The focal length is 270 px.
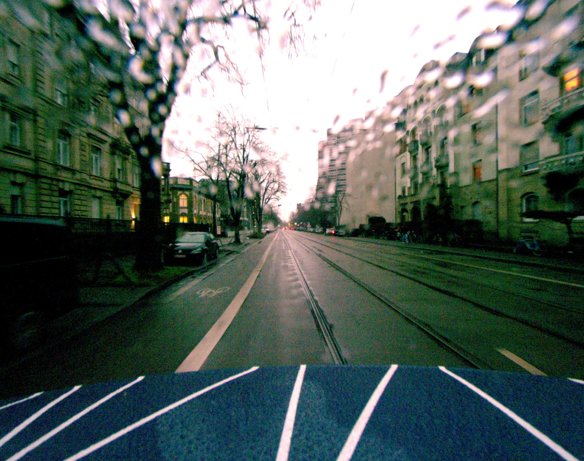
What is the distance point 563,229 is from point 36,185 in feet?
104

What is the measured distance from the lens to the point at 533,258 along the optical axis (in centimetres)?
1192

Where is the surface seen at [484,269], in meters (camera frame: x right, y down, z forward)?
(7.47, 1.53, 10.11)

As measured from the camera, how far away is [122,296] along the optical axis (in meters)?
6.88

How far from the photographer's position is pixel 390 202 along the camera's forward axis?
47.0 meters

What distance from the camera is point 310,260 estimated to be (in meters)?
13.2

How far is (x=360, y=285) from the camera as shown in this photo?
297 inches

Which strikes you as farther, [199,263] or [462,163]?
[462,163]

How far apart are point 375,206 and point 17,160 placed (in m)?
50.9

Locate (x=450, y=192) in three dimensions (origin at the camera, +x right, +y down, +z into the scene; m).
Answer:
(15.95, -3.80, 26.41)

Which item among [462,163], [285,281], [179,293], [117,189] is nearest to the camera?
[179,293]

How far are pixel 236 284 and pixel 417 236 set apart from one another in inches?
765

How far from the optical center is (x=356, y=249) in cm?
1872

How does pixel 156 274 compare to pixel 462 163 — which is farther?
pixel 462 163

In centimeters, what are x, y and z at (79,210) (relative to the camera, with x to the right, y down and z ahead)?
(-1477, -142, 1953)

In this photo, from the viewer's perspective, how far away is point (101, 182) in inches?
876

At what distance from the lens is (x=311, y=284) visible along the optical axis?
787 cm

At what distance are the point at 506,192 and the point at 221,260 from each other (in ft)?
71.3

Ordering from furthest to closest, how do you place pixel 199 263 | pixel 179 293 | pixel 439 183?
pixel 439 183
pixel 199 263
pixel 179 293

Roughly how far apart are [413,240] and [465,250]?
22.7ft

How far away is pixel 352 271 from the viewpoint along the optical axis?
1003 cm

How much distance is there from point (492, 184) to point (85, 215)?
105 ft

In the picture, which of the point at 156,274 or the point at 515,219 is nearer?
the point at 156,274
